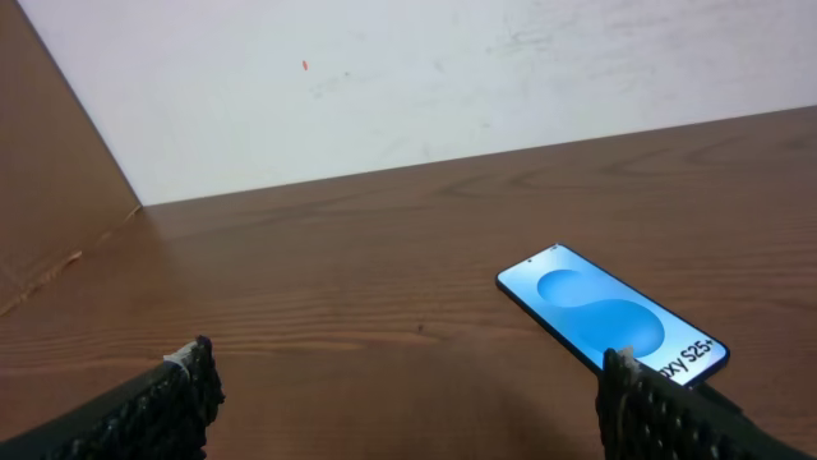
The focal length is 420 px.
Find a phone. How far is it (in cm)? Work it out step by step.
Pixel: (600, 317)
Opposite edges: (512, 266), (697, 381)
Size in the image = √((697 − 512)² + (381 − 266)²) = 218 px
True size ≈ 15.4 cm
Distance = focal length × true size ÷ size in the image = 420 × 15.4 ÷ 218 = 29.7 cm
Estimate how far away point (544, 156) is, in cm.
55.8
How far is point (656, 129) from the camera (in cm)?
56.5
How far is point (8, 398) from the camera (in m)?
0.356
